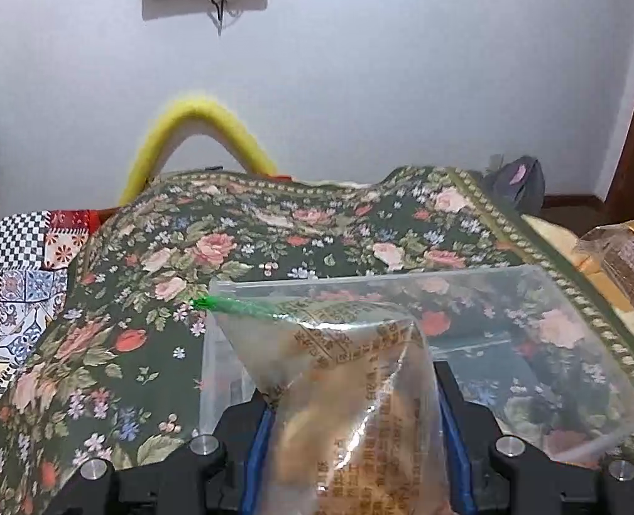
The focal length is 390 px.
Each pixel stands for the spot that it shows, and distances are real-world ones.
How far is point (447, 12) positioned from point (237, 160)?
3.134ft

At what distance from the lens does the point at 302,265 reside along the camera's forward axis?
375 millimetres

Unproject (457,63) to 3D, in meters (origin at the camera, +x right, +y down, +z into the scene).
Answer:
(0.521, -0.763, 1.294)

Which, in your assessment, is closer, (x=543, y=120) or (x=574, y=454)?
(x=574, y=454)

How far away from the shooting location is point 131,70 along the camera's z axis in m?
1.078

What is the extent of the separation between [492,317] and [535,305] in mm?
42

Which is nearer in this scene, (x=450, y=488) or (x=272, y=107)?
(x=450, y=488)

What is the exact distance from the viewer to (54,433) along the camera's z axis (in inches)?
8.56

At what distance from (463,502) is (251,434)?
0.049m

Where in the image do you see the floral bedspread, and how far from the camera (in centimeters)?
(296, 232), 44.1 centimeters

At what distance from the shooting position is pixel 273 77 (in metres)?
1.216

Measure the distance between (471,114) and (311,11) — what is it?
2.549 ft

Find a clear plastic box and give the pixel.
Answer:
(516,321)

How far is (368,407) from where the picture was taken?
0.281 ft

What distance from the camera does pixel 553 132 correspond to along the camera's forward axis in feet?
5.119

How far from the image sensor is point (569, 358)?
234 millimetres

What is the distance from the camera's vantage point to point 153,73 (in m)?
1.106

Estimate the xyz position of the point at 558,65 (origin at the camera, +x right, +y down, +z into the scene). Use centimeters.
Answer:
(106.8, -89.8, 134.9)

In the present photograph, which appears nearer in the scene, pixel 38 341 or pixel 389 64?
pixel 38 341
